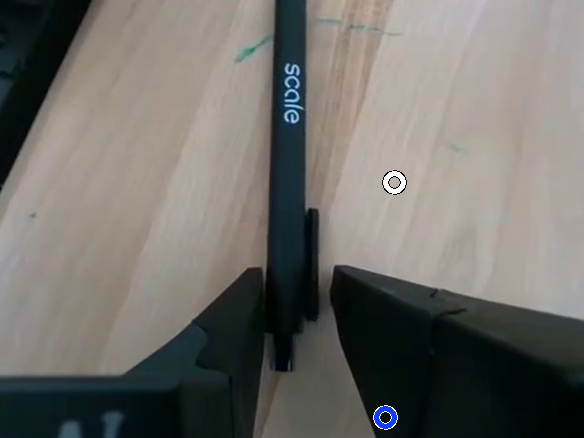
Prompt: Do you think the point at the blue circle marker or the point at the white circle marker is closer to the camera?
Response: point at the blue circle marker

